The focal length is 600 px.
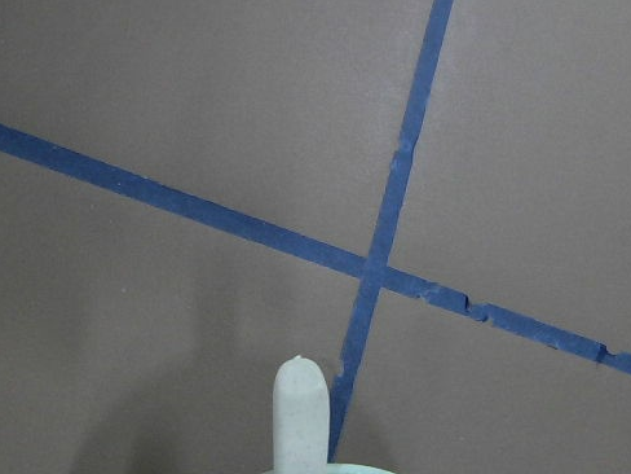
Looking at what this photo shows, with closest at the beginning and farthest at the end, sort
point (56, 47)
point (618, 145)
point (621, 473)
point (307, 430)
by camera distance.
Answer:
point (307, 430), point (56, 47), point (621, 473), point (618, 145)

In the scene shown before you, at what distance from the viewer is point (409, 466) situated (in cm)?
26.0

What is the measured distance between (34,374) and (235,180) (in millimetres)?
107

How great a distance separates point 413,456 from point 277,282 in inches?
3.76

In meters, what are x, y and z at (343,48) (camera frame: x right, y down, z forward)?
(0.013, -0.086, 0.275)

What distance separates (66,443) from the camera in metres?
0.22

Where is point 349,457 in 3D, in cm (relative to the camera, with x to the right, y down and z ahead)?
(1.4, 9.2, 25.3)

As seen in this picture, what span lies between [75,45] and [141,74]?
27mm

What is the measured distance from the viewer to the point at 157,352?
9.22 inches

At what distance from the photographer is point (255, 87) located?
260 mm

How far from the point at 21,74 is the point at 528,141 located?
0.23m

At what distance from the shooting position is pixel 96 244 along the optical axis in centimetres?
23.2

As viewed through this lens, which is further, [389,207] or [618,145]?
[618,145]

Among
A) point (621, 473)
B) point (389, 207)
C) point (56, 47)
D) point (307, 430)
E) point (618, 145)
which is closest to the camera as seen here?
point (307, 430)

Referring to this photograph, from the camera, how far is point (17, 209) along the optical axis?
0.23 meters

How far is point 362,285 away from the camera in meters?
0.26

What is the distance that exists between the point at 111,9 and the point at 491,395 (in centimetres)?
23.5

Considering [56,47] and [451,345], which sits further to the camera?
[451,345]

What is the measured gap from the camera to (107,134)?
0.24 meters

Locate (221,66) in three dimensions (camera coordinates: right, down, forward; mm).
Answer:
(-40, -73, 257)

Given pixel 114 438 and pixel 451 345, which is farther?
pixel 451 345

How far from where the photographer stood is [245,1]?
0.864 feet

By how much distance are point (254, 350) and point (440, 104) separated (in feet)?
0.47
